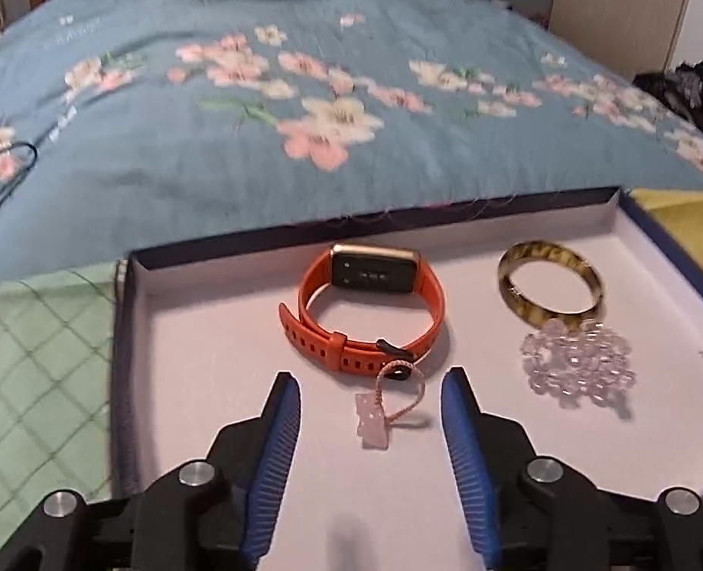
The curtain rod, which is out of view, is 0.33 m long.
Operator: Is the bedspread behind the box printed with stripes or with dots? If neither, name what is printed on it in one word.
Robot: Flowers
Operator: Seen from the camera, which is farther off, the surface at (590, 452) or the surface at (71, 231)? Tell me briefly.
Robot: The surface at (71, 231).
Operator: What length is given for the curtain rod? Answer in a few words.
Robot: 0.33 m
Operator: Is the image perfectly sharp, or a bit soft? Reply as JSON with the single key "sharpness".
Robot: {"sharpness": "a bit soft"}
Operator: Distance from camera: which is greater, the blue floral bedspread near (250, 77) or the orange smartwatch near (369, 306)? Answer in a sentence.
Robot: The blue floral bedspread, it's more distant.
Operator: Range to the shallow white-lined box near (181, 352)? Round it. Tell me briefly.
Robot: 0.20 m.
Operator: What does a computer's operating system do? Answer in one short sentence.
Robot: It manages the hardware and lets other programs run.
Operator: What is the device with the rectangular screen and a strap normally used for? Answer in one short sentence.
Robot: It is worn on the wrist to tell the time and track activity.
